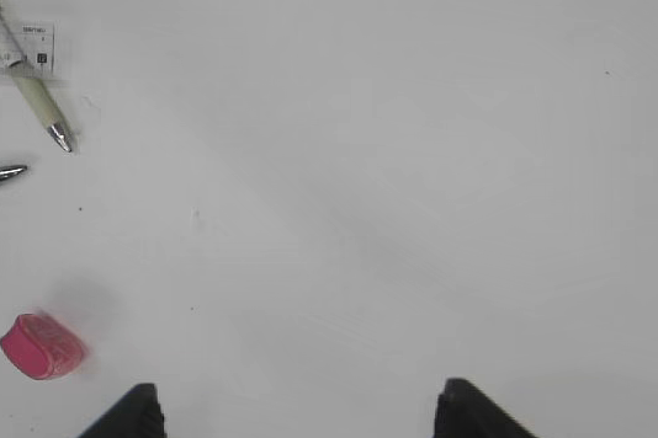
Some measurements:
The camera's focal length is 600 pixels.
### What depth would a depth sensor at the camera report for the pink sharpener at x=42, y=346? Answer in inches. A rough figure will do. Just the number.
13

### Am I right that the pink sharpener at x=42, y=346 is wider than 0.6 inches? (yes/no)
Yes.

